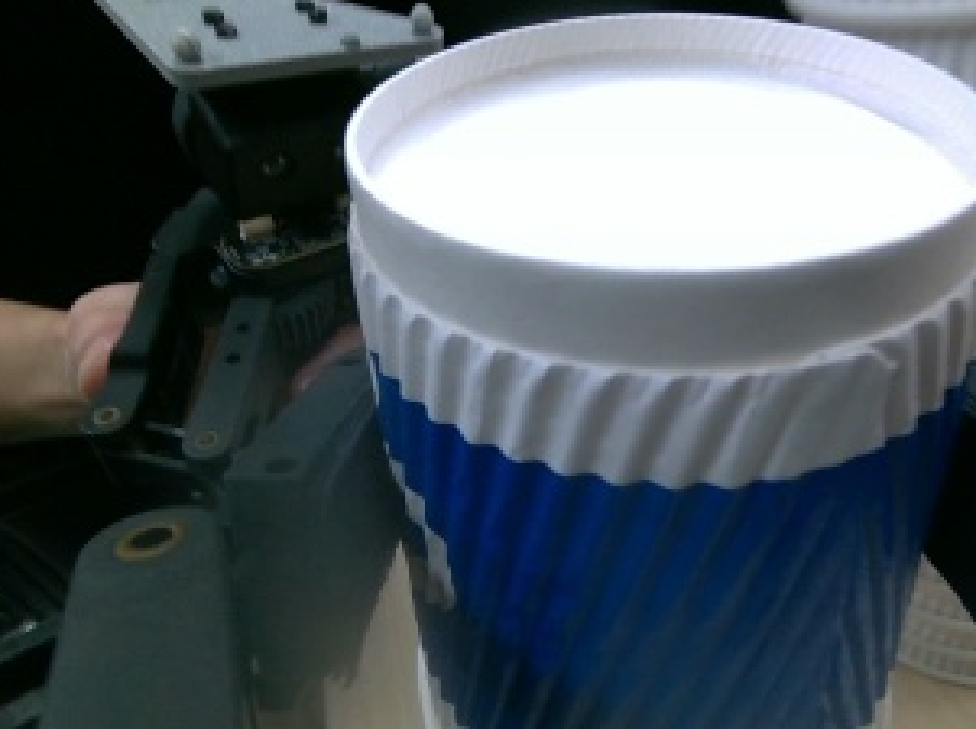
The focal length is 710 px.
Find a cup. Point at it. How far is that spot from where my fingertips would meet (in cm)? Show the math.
Where the fingertips would meet: at (644, 380), depth: about 11.2 cm
Cup: at (666, 439), depth: about 5.3 cm
Forward = object depth - fingertip depth = 5.3 - 11.2 = -5.9 cm
Right of the fingertips: about -0.3 cm
Down from the fingertips: about 0.1 cm
Total distance = sqrt(forward^2 + right^2 + down^2) = sqrt((-5.9)^2 + (-0.3)^2 + 0.1^2) = 5.9 cm
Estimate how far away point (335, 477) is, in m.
0.068
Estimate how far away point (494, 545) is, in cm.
6.3
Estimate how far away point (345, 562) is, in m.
0.070
